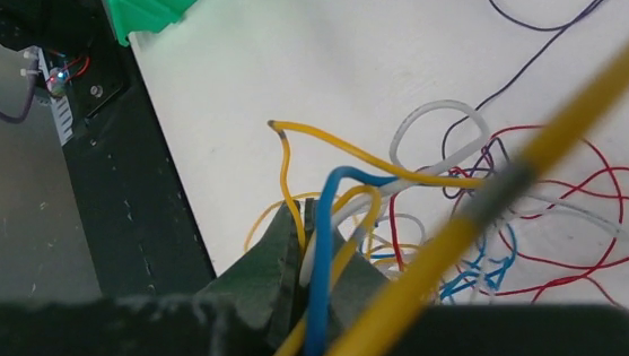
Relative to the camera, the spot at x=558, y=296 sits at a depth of 0.315 metres.
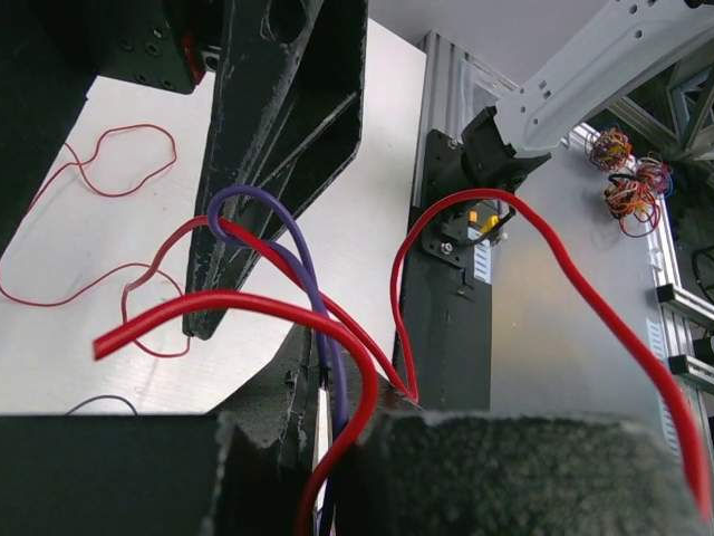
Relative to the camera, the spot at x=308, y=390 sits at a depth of 0.091 metres.
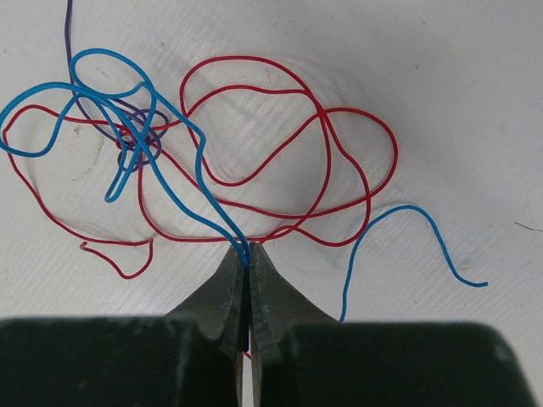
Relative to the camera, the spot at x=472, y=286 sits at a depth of 0.203 metres.
